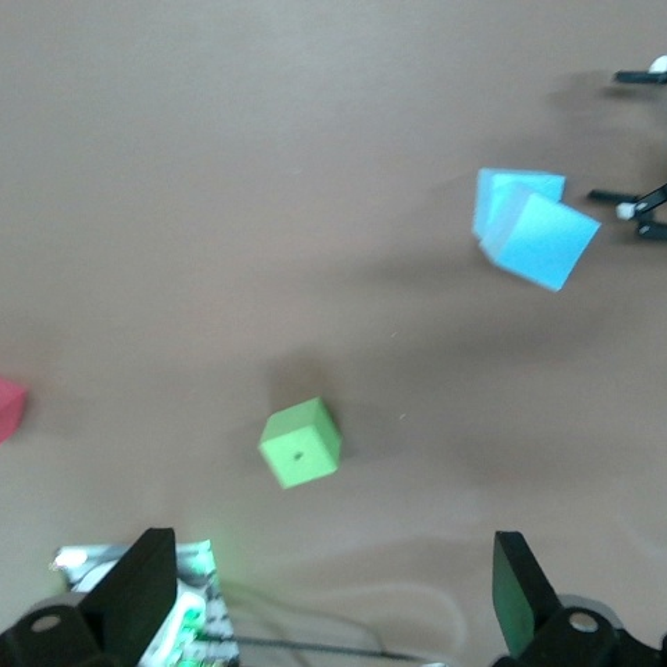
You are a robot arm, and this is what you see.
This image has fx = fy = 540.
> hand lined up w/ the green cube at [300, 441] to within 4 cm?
No
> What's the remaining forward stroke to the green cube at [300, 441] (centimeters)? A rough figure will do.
Around 38 cm forward.
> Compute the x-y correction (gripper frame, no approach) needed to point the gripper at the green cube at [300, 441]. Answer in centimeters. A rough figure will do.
Shift 6 cm left and 7 cm down.
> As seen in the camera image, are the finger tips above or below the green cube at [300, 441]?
The finger tips appear below the green cube at [300, 441] in the camera image.
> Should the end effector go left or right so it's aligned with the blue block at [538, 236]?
From what I can see, right.
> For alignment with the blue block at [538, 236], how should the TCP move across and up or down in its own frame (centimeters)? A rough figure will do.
Move 14 cm right and 12 cm up.
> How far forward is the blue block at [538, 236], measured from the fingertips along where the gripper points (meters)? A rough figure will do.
0.26 m more.
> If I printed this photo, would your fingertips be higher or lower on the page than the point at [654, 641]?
The fingertips are higher in the photo.
